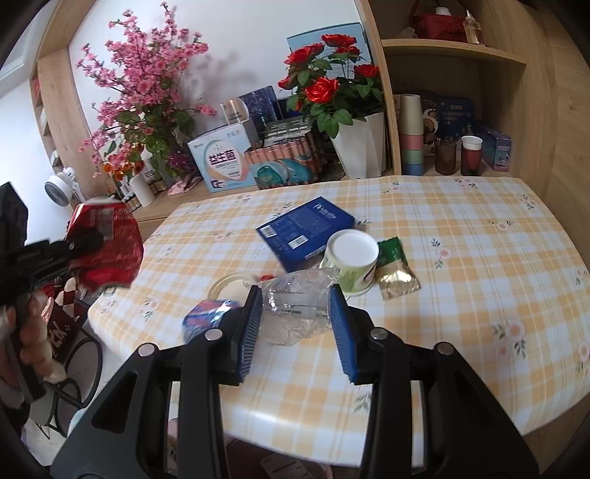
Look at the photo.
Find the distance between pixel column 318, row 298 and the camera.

Maybe 0.134 metres.

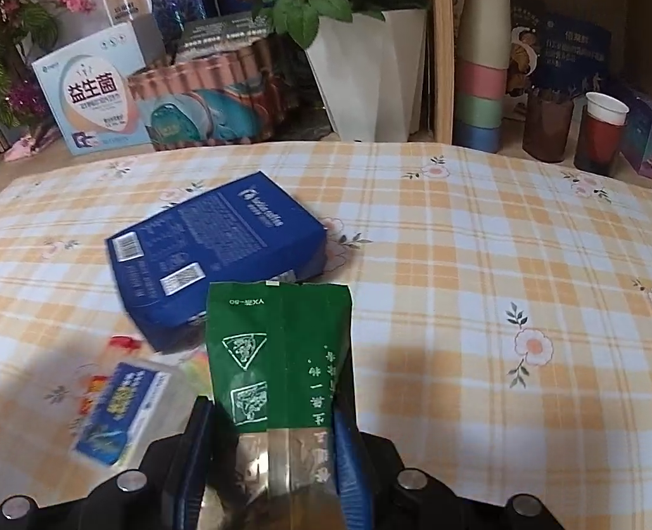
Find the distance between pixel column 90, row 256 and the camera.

Maybe 0.352 metres.

